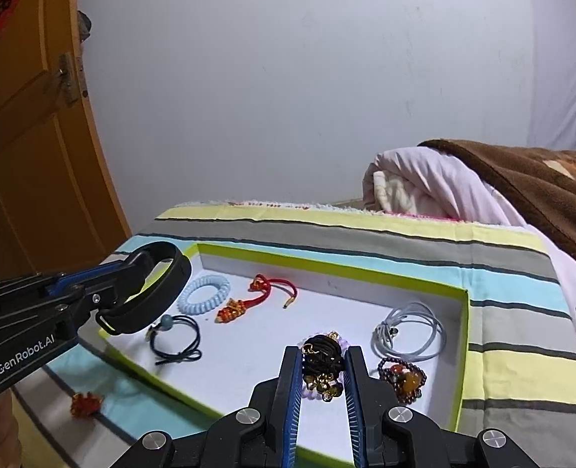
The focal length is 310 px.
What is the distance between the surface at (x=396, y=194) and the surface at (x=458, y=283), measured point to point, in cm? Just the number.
37.8

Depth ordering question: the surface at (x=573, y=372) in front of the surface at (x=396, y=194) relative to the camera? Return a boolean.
true

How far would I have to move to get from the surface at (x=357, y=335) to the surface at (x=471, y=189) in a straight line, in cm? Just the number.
37.6

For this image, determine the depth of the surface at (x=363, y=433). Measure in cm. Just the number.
6.3

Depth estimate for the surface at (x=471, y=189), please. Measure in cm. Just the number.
45.0

